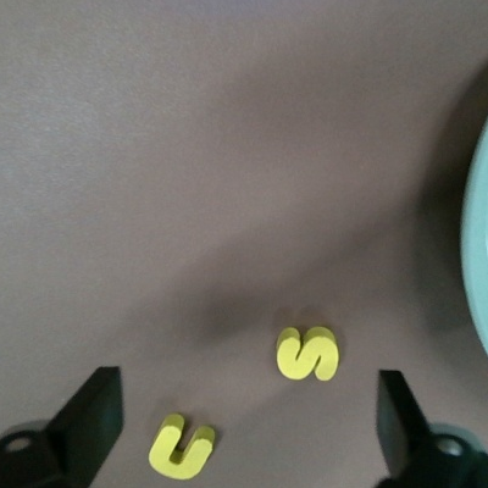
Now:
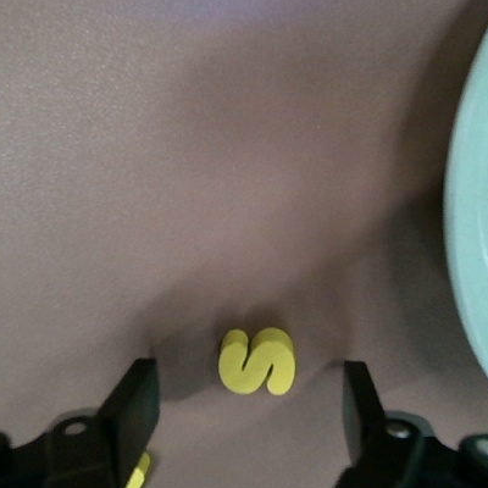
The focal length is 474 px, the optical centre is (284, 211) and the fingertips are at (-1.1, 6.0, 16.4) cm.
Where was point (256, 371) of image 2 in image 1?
[307, 361]
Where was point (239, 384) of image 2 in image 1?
[293, 371]
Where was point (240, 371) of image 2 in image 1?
[294, 360]
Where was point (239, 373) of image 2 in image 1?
[293, 362]
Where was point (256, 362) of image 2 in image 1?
[307, 354]
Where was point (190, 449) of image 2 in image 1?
[249, 423]
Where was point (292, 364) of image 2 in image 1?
[336, 355]
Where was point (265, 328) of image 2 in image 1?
[313, 325]
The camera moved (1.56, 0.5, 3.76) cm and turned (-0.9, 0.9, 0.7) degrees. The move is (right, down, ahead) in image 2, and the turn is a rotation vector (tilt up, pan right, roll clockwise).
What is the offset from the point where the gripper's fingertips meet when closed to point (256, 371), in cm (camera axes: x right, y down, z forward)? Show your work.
Same point in image 1: (307, 361)
Lens distortion: small
With the camera's turn undone = (307, 361) rotated by (0.9, -0.9, -0.7) degrees = (301, 353)
Parallax in x = 301 - 256 = 45 px
Pixels from centre = 301 - 284 = 17 px
Depth = (focal length * move right - pixels from centre * move ahead) / parallax = (474 * 1.56 - 17 * 3.76) / 45 = (739.44 - 63.92) / 45 = 675.52 / 45 = 15.0 cm
Right of the camera = (x - centre x) * depth / focal length = (256 - 284) * 15.0 / 474 = -0.9 cm
Down from the camera = (y - centre y) * depth / focal length = (371 - 211) * 15.0 / 474 = 5.1 cm
From the fingertips = (right, down, depth) - fingertips = (-0.9, 5.1, 15.0) - (-1.1, 6.0, 16.4) = (0.2, -0.9, -1.4) cm
Between the fingers? maybe
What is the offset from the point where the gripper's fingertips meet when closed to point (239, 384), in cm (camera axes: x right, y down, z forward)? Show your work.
Same point in image 1: (293, 371)
Lens distortion: small
With the camera's turn undone = (293, 371) rotated by (0.9, -0.9, -0.7) degrees = (287, 363)
Parallax in x = 287 - 239 = 48 px
Pixels from centre = 287 - 284 = 3 px
Depth = (focal length * move right - pixels from centre * move ahead) / parallax = (474 * 1.56 - 3 * 3.76) / 48 = (739.44 - 11.28) / 48 = 728.16 / 48 = 15.2 cm
Right of the camera = (x - centre x) * depth / focal length = (239 - 284) * 15.2 / 474 = -1.4 cm
Down from the camera = (y - centre y) * depth / focal length = (384 - 211) * 15.2 / 474 = 5.5 cm
From the fingertips = (right, down, depth) - fingertips = (-1.4, 5.5, 15.2) - (-1.1, 6.0, 16.4) = (-0.3, -0.5, -1.2) cm
Between the fingers? yes
